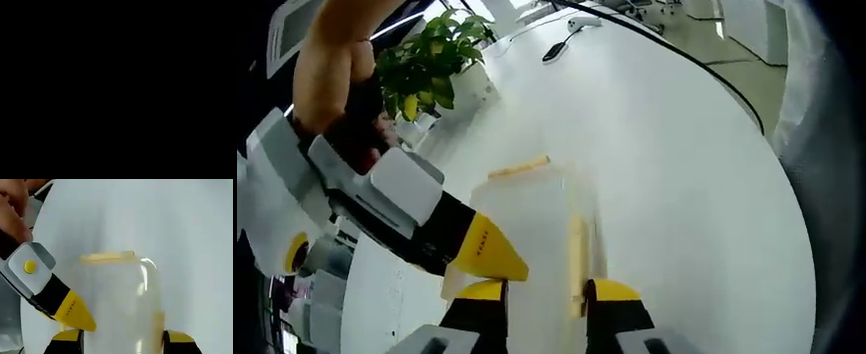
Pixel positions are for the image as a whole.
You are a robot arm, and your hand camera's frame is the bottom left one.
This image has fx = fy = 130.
Question: checking depth order, the surface at (210, 351) or the surface at (110, 201) nearer the camera?
1. the surface at (110, 201) 2. the surface at (210, 351)
Answer: 2

Question: Give an estimate of the distance between the surface at (110, 201) and the surface at (200, 202).
1. 41.2 cm 2. 19.8 cm
Answer: 2

Question: Which is farther away in this picture, the surface at (136, 190) or the surface at (200, 202)?
1. the surface at (200, 202) 2. the surface at (136, 190)
Answer: 2

Question: Estimate how far from the lens the surface at (192, 280) is.
1. 16.8 cm 2. 33.7 cm 3. 8.4 cm 4. 4.2 cm
Answer: 1

Question: What's the camera depth reading for the surface at (178, 251)?
1. 18.7 cm 2. 62.3 cm 3. 10.2 cm 4. 34.1 cm
Answer: 1

Question: Checking: how far is the surface at (127, 244) from my camera right now?
1. 110.3 cm 2. 21.4 cm 3. 63.8 cm 4. 36.9 cm
Answer: 2

